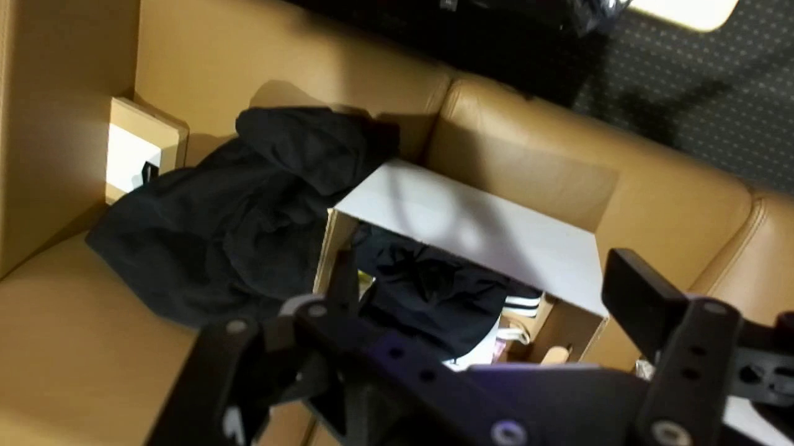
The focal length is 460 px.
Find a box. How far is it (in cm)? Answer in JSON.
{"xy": [406, 200], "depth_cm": 70.4}
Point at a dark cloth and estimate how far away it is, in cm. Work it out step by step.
Position in the image: (208, 239)
Endpoints: (140, 298), (384, 124)
Span in the image = √((384 - 140)² + (298 - 124)²) = 300 px
Physical span ≈ 50.1 cm
Depth = focal length · physical span / span in the image = 460 · 50.1 / 300 = 76.8 cm
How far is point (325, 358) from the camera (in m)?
0.103
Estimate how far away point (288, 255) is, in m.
0.715
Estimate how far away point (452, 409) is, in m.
0.074
